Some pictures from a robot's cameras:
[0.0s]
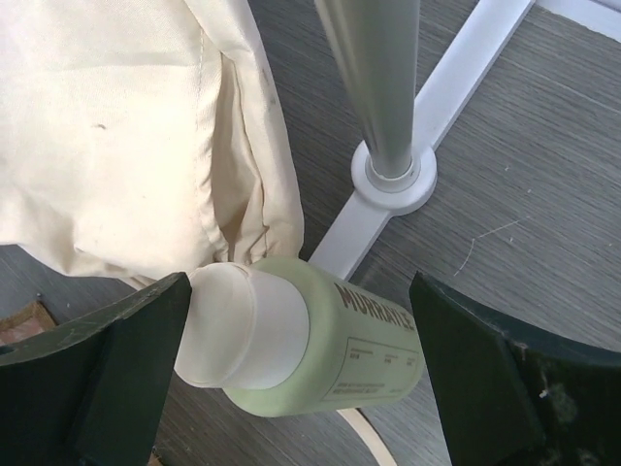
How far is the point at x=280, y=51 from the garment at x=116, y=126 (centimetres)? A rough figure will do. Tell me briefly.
18 centimeters or so.

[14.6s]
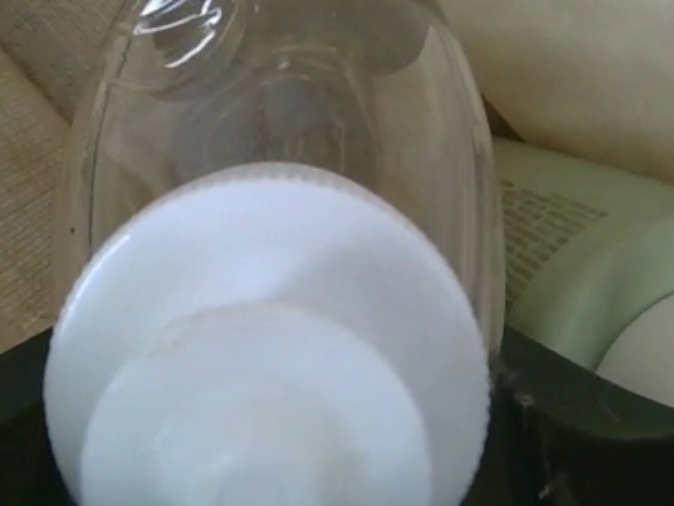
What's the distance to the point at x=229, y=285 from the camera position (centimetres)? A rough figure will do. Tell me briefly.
It's roughly 7 centimeters from the lens.

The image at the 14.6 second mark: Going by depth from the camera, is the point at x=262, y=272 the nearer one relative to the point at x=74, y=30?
Yes

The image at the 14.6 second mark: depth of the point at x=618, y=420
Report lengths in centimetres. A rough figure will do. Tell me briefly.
Close to 7 centimeters.

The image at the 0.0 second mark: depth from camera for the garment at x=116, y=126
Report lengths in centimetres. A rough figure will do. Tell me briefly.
Looks like 17 centimeters.

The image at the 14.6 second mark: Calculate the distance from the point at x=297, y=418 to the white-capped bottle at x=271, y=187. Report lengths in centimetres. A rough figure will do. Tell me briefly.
It's about 2 centimeters.

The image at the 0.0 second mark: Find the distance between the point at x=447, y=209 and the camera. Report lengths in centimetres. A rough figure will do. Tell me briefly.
Somewhere near 26 centimeters.

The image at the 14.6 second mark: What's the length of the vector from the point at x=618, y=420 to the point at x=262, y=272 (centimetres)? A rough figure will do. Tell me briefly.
approx 4 centimeters

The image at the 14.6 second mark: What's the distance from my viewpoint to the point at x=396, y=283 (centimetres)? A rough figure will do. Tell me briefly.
Roughly 7 centimeters.

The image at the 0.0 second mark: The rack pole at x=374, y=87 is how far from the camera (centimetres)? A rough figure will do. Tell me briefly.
Close to 11 centimeters.

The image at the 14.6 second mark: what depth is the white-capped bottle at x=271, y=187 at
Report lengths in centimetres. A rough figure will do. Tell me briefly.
The camera is 7 centimeters from the white-capped bottle at x=271, y=187.

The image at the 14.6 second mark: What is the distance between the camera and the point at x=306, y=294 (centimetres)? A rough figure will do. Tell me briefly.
The depth is 7 centimeters.

